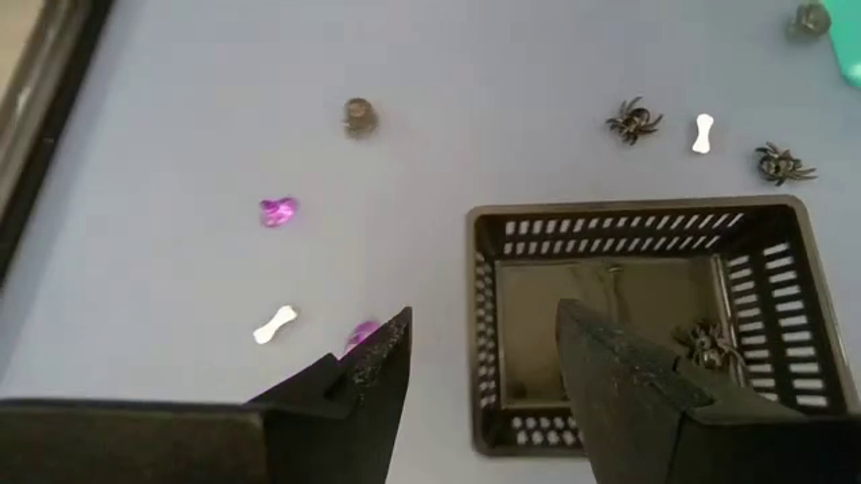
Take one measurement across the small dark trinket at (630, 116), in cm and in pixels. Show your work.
Physical span: about 2.5 cm
Opposite edges: (620, 107), (649, 133)
Apparent span = sqrt((649 - 620)^2 + (133 - 107)^2) = 39 px
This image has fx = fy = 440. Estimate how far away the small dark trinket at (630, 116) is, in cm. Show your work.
Distance = focal length * physical span / apparent span = 440 * 2.5 / 39 = 28.2 cm
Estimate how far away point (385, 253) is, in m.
0.267
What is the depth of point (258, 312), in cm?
26.4
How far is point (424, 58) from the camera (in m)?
0.305
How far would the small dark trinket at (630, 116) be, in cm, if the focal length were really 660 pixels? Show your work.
Distance = focal length * physical span / apparent span = 660 * 2.5 / 39 = 42.3 cm
